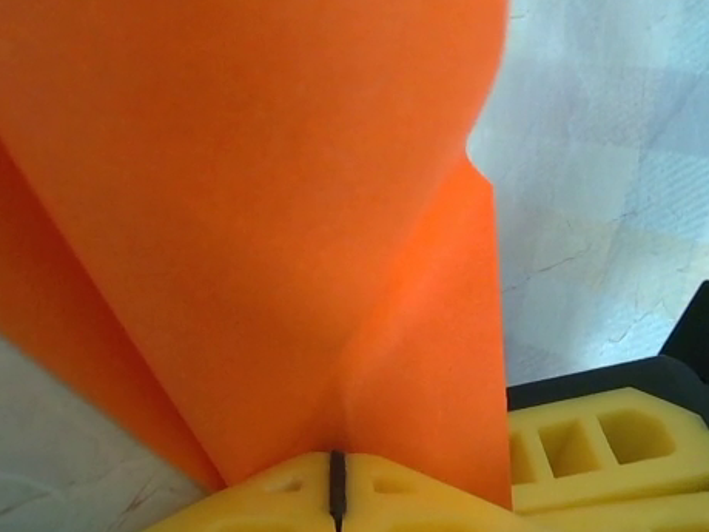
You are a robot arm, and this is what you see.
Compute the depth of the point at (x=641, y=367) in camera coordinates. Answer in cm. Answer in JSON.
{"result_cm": 11.6}

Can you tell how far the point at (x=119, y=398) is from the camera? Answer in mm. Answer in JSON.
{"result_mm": 64}

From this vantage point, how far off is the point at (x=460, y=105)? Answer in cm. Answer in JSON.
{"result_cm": 9.7}

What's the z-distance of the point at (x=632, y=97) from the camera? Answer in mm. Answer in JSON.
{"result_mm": 163}

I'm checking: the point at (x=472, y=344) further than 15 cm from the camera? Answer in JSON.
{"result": false}

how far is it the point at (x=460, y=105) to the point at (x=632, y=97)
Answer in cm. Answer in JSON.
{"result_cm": 9.0}

